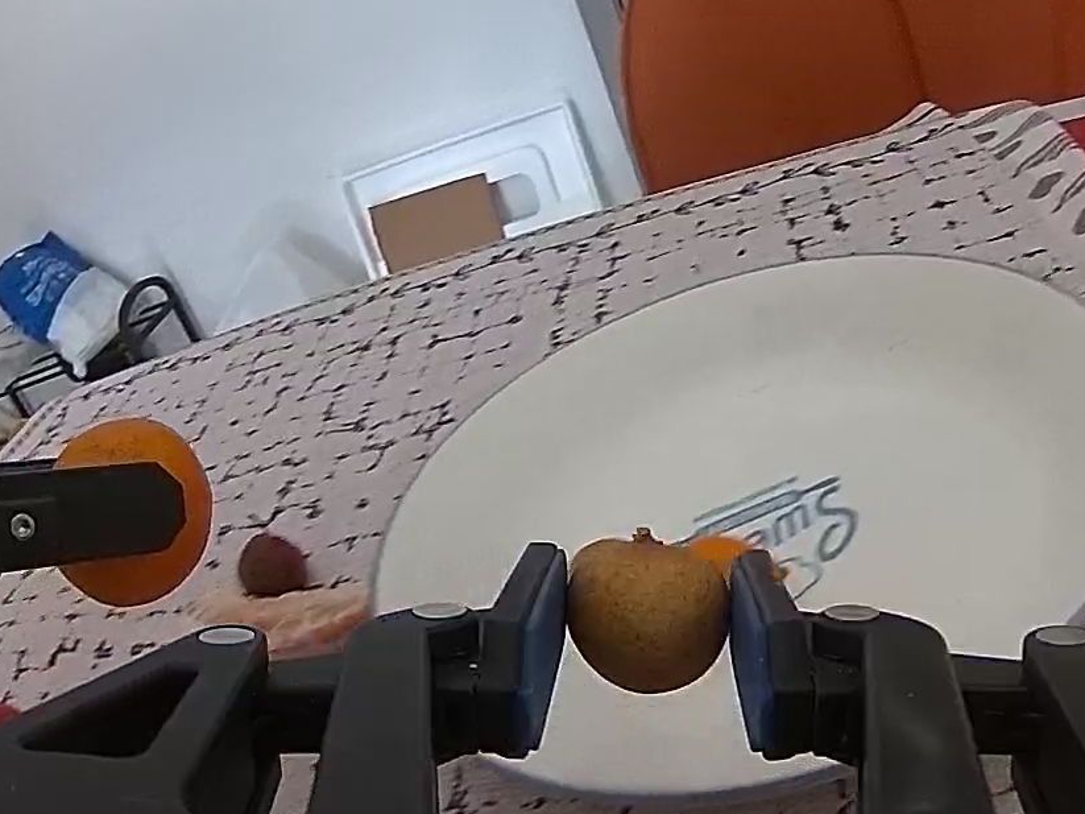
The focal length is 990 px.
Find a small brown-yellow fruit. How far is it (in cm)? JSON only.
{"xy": [644, 602], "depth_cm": 12.1}
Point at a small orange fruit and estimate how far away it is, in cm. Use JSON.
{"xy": [124, 583], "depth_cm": 18.3}
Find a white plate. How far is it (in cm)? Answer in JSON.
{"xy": [930, 436], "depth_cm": 27.8}
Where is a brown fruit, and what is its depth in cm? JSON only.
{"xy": [270, 566], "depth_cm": 31.6}
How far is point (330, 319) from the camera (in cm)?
55.6
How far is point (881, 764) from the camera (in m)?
0.069
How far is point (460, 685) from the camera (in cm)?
9.2
